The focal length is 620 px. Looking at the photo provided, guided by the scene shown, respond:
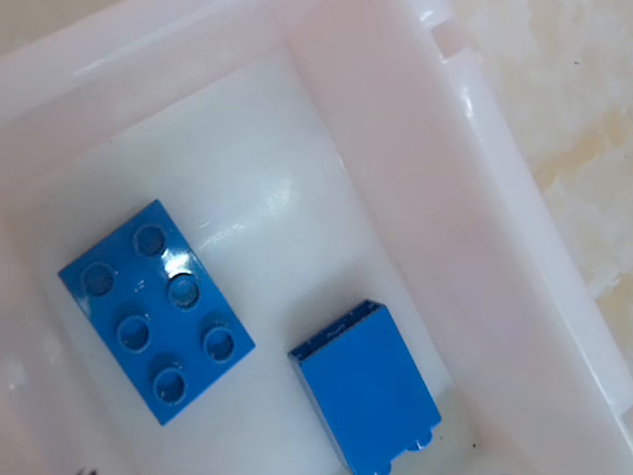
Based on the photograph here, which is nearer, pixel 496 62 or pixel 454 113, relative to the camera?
pixel 454 113

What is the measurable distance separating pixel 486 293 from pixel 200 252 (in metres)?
0.086

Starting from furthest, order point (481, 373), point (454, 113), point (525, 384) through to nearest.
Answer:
point (481, 373) → point (525, 384) → point (454, 113)

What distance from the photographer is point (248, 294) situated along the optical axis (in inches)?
7.77

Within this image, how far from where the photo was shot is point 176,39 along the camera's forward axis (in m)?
0.116

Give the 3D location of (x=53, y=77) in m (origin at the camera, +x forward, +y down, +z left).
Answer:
(0.108, -0.027, 0.048)

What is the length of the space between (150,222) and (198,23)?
0.067 m

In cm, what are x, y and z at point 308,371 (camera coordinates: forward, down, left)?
(18.6, 3.5, 0.3)

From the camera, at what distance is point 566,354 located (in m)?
0.143

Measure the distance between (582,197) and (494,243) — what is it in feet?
0.357

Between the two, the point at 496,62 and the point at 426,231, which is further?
the point at 496,62

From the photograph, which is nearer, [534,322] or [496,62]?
[534,322]

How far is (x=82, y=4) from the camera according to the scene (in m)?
0.182

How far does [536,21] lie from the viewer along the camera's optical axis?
22.6cm

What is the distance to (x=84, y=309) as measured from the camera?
0.165 metres

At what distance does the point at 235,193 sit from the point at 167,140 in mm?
26

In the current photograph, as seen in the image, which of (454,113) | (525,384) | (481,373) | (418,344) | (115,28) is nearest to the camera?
(115,28)

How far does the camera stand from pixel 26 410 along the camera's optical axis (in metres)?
0.116

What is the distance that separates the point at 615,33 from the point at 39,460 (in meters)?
0.234

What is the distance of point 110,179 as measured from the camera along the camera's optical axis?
0.605ft

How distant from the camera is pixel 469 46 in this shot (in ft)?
0.431

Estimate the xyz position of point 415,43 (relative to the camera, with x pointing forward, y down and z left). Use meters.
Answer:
(0.129, -0.039, -0.021)

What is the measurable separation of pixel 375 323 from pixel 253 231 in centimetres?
4.6
